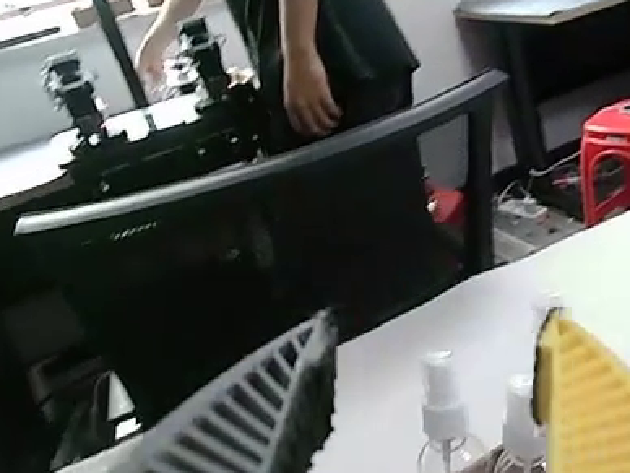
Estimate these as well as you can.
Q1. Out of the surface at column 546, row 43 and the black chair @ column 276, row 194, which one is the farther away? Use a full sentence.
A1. Of the surface at column 546, row 43 and the black chair @ column 276, row 194, the more distant from the viewpoint is the surface at column 546, row 43.

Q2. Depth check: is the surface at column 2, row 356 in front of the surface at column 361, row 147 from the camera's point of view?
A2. Nope

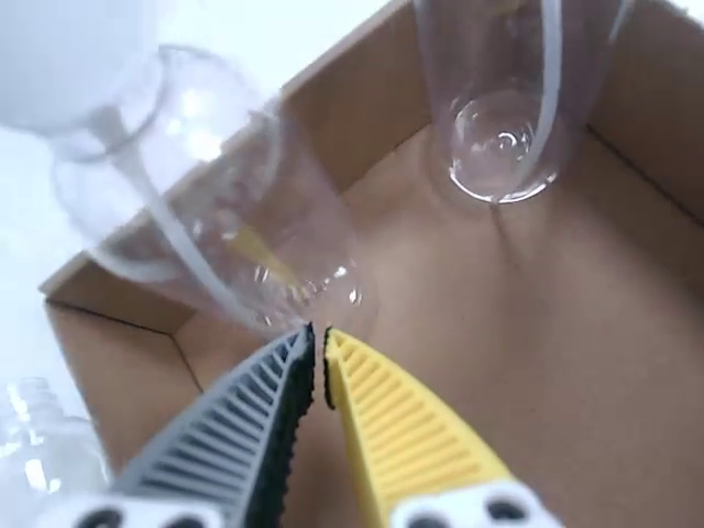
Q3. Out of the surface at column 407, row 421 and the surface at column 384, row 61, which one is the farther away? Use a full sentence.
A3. Of the surface at column 407, row 421 and the surface at column 384, row 61, the more distant from the viewpoint is the surface at column 384, row 61.

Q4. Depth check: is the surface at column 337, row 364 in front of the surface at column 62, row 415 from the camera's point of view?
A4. Yep

